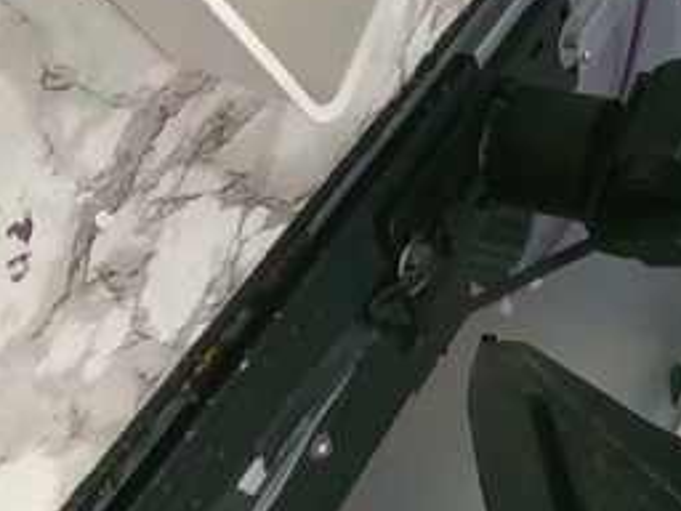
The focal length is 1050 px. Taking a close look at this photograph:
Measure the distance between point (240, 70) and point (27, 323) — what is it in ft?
0.33

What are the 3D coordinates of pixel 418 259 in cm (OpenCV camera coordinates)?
(3.6, 0.2, 50.3)

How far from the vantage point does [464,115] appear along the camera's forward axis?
508mm

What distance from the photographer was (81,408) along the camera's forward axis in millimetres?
345

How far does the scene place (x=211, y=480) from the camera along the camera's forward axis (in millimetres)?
419

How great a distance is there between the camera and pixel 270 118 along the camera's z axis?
39.7 centimetres

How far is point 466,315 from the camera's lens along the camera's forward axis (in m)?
0.57

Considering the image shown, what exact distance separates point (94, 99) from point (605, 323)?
541 millimetres

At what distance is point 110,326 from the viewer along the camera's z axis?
0.35 metres

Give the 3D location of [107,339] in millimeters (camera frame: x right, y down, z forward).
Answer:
(-79, 28, 349)

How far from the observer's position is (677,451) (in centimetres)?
10.2

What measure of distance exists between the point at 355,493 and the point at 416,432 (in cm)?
5.8

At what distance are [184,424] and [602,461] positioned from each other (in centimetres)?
31.1

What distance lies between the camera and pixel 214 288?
392mm

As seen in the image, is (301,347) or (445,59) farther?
(445,59)

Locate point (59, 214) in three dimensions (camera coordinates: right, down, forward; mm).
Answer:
(-87, -13, 318)

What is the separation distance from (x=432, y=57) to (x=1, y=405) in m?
0.27

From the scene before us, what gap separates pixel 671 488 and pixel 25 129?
24.6 cm

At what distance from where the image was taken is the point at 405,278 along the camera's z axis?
1.623 ft
